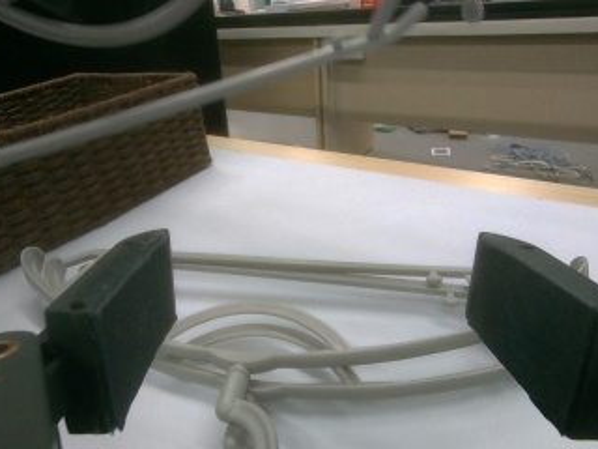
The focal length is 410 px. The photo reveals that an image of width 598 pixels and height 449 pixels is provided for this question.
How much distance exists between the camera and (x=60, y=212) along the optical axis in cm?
39.6

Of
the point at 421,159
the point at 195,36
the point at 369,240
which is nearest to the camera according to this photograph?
the point at 369,240

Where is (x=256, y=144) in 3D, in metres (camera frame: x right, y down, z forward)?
(-0.068, -0.127, 0.648)

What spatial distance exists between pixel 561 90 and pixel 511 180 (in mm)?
1151

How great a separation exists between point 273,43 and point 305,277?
161.5 centimetres

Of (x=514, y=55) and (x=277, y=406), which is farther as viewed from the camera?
(x=514, y=55)

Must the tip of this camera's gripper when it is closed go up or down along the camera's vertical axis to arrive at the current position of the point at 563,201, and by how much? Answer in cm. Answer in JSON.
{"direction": "up", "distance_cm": 3.2}

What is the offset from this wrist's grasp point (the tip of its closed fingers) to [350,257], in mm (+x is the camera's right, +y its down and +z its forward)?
(40, 22, 245)

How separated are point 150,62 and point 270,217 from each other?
36.94 inches

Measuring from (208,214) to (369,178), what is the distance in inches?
7.68

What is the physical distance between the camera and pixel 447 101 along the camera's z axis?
1.571 metres

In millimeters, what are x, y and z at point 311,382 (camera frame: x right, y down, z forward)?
(7, 97, 248)

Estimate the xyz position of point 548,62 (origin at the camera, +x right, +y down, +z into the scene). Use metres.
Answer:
(0.825, -0.536, 1.367)

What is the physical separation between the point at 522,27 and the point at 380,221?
1274 mm

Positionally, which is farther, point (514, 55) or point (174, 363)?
point (514, 55)

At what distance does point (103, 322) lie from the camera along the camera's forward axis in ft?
0.222

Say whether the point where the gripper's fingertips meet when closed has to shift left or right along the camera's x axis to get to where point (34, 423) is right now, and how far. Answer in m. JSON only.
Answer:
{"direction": "left", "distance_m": 0.037}

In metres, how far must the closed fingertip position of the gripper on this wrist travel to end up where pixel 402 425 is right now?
0.157

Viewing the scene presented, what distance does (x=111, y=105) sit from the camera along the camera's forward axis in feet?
1.382

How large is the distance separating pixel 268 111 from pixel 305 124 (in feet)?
0.642

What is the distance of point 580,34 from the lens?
1290 millimetres

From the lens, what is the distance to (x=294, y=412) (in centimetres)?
23.2

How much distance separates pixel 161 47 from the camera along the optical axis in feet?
3.823

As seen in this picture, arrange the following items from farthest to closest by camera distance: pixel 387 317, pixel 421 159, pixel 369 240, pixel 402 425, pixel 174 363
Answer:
1. pixel 421 159
2. pixel 369 240
3. pixel 387 317
4. pixel 174 363
5. pixel 402 425

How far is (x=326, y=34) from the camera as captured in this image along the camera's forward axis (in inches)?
62.73

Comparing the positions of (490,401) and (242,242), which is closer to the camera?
(490,401)

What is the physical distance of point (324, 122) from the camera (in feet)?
5.907
